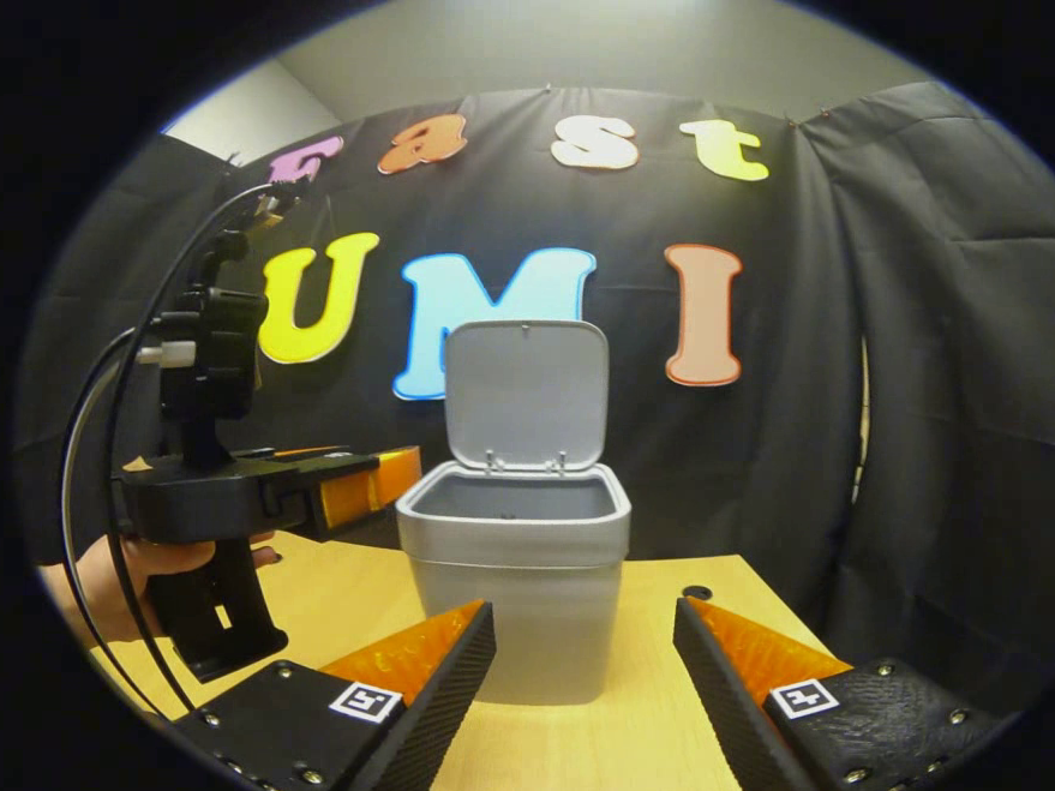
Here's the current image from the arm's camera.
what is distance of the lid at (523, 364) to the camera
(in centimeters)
~41.9 centimeters
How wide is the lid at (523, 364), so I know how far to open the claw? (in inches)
~7.4 inches
